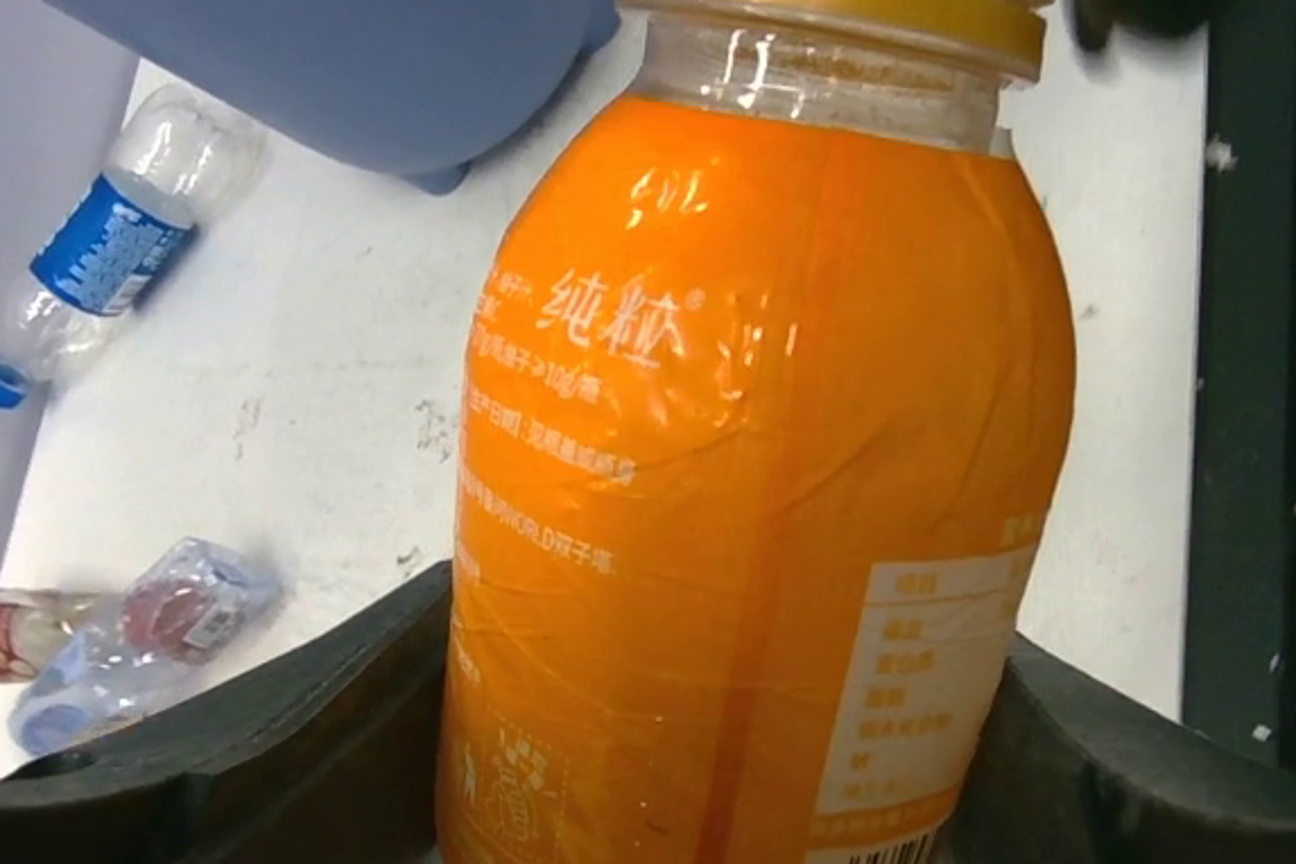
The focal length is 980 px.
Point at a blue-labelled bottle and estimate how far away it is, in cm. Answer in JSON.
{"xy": [191, 148], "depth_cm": 58.7}
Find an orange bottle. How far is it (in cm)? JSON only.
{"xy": [770, 408], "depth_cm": 7.5}
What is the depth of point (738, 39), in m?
0.08
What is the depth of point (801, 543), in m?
0.08
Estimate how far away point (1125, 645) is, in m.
0.34
